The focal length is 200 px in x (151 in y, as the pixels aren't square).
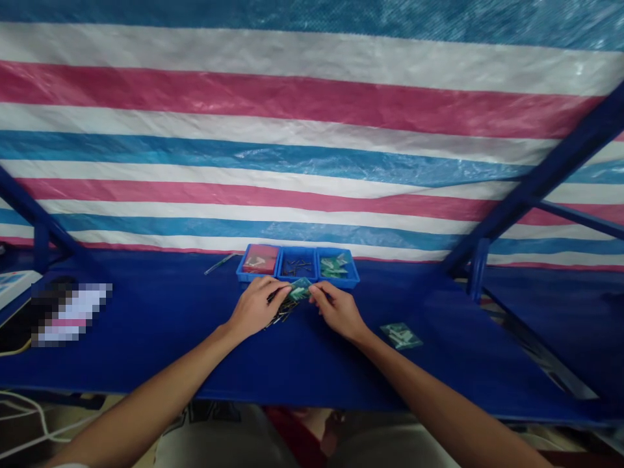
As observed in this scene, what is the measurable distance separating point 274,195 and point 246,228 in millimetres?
155

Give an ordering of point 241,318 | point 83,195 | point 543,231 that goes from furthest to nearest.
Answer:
1. point 543,231
2. point 83,195
3. point 241,318

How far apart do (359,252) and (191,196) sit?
0.517 m

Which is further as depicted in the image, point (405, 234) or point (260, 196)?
point (405, 234)

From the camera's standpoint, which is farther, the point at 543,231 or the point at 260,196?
the point at 543,231

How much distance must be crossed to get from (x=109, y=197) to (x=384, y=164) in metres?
0.668

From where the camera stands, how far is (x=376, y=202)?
539 mm

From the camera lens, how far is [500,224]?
21.69 inches

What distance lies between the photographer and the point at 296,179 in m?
0.479

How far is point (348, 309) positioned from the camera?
38.5 cm

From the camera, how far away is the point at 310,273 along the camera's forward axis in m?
0.546

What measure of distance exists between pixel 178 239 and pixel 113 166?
0.282 metres

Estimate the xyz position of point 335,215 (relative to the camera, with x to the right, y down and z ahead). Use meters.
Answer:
(0.059, -0.068, 0.564)

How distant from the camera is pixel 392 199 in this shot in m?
0.536

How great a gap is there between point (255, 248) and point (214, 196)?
218mm

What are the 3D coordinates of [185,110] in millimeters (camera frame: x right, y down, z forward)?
(-240, -313, 353)

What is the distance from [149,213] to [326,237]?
0.502 metres

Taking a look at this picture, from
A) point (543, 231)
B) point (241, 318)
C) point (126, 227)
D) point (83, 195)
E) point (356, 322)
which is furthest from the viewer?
point (543, 231)

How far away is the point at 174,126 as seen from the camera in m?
0.376

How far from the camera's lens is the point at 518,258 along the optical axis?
28.30 inches

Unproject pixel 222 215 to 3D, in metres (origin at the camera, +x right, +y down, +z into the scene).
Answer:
(-0.249, -0.069, 0.534)

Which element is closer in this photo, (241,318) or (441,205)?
(241,318)

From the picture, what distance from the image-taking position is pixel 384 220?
0.577m
